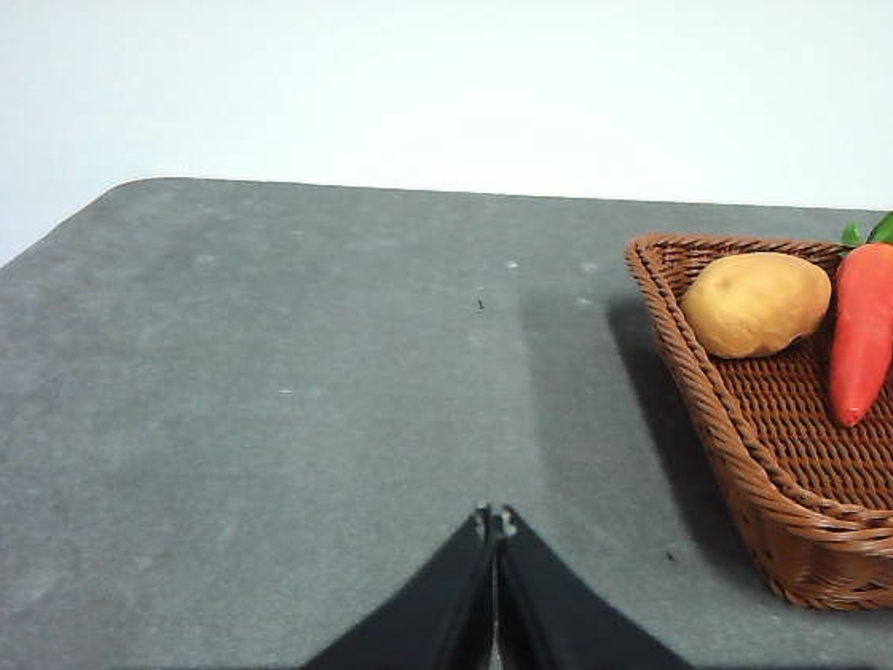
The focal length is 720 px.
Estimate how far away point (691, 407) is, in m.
0.34
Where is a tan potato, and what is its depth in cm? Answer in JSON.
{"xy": [756, 303], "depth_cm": 40.8}
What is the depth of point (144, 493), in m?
0.32
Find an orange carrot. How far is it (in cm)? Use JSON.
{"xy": [863, 327], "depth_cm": 40.5}
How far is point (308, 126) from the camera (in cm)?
70.3
